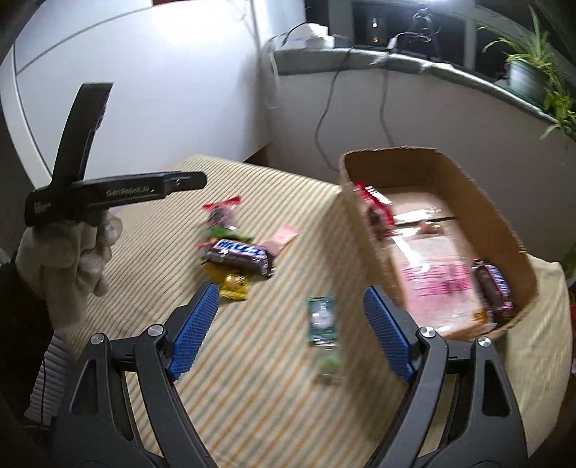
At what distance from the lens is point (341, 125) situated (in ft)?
1.78

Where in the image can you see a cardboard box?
(355, 230)

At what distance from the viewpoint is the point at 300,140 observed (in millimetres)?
649

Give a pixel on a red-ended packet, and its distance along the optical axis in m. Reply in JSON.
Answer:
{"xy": [221, 211], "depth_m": 0.265}

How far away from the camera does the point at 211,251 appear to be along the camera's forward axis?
0.21m

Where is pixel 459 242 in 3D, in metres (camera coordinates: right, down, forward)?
(0.215, 0.019, 0.220)

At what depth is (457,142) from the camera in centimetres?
39.3

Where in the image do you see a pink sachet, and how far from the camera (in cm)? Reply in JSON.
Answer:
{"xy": [284, 236], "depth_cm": 26.2}

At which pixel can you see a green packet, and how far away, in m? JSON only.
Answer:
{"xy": [322, 318], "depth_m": 0.190}

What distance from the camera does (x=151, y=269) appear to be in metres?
0.25

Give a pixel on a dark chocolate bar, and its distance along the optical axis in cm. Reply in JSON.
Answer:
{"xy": [239, 253], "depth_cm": 22.4}

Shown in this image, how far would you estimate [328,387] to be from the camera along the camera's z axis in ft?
0.48

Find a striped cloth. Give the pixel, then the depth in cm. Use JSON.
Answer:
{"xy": [259, 377], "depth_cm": 15.8}

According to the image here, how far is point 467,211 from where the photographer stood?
221mm

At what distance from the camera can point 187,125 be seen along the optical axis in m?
0.44

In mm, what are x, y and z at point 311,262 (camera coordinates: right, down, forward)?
(23, 38, 238)

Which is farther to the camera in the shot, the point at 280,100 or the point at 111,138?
the point at 280,100

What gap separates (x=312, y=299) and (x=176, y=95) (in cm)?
48.9

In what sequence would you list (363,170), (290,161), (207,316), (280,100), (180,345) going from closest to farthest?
(180,345), (207,316), (363,170), (280,100), (290,161)

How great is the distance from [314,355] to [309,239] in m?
0.13

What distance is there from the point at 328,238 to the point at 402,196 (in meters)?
0.13

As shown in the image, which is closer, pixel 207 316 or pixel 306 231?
pixel 207 316

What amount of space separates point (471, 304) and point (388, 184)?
212mm
